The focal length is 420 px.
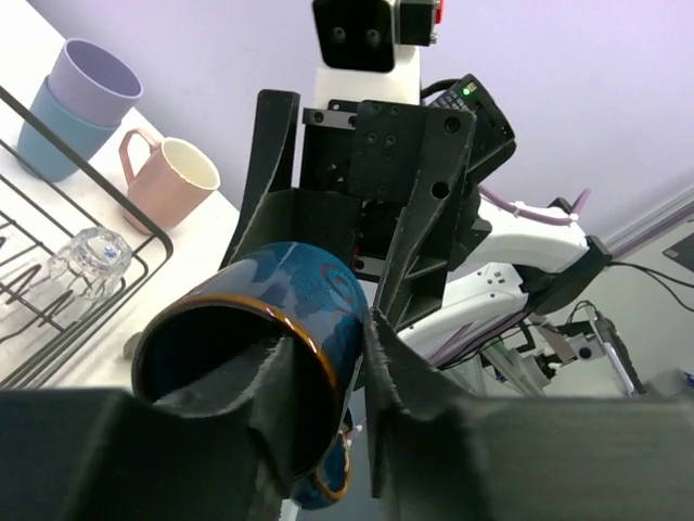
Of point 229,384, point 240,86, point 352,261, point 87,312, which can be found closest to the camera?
point 229,384

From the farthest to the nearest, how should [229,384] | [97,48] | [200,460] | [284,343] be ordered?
[97,48]
[284,343]
[229,384]
[200,460]

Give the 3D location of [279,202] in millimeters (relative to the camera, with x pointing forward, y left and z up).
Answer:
(224, 39, 32)

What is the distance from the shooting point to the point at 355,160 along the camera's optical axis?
0.742 feet

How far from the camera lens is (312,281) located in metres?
0.146

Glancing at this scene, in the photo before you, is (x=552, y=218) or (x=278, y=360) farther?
(x=552, y=218)

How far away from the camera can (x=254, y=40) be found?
691mm

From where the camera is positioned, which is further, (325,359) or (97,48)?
(97,48)

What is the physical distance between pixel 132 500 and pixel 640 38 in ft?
2.675

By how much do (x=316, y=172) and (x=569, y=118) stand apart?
59.6 cm

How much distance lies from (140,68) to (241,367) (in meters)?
0.808

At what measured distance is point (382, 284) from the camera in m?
0.177

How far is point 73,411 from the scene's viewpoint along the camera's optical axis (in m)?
0.039

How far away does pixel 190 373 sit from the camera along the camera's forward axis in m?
0.143

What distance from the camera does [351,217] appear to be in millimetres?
234

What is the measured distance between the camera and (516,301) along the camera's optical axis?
1.723ft

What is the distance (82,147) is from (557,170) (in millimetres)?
692

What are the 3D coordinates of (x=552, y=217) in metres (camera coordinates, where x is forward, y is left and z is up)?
(0.467, -0.221, 0.051)

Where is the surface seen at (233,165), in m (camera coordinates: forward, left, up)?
(0.782, 0.223, 0.182)

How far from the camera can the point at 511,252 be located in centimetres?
43.2

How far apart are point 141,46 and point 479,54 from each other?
0.564 meters

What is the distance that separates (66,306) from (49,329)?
0.028 m
